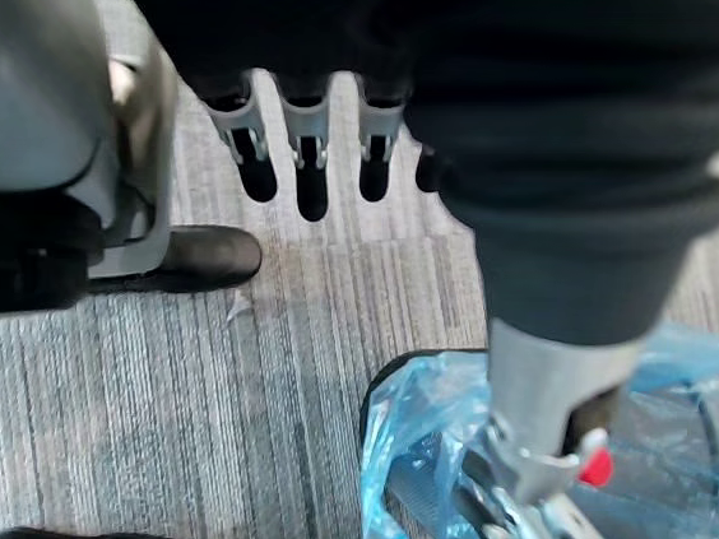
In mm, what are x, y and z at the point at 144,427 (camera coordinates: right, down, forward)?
(-201, 148, 354)

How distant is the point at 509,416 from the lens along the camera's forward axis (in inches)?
2.97

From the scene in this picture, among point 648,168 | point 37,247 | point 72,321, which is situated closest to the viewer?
point 648,168

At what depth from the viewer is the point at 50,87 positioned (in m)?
0.082

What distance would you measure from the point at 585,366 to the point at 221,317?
37.7 cm

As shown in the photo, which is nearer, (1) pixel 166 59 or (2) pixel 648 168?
(2) pixel 648 168

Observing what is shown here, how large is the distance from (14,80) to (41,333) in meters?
0.354

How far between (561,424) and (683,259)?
35 mm

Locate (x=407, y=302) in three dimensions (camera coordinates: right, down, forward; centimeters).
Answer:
(5.9, 4.1, 47.4)

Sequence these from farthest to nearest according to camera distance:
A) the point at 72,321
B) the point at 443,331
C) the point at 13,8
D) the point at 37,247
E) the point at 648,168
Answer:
the point at 443,331 → the point at 72,321 → the point at 37,247 → the point at 13,8 → the point at 648,168

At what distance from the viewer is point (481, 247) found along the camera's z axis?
6.1cm

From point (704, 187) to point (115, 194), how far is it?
152 millimetres

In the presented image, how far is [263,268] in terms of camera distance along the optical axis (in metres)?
0.416

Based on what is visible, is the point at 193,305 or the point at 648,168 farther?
the point at 193,305

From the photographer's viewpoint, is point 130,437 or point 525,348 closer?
point 525,348

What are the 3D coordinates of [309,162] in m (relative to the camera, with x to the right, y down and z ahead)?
(-0.020, -0.043, 0.154)

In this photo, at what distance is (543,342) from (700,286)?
2.811ft

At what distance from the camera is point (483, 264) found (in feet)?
0.208

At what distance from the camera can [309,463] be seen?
404 mm

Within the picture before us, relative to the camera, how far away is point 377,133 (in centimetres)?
14.0

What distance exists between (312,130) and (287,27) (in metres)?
0.079

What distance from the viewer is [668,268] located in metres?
0.051

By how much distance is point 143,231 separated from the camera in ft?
0.536
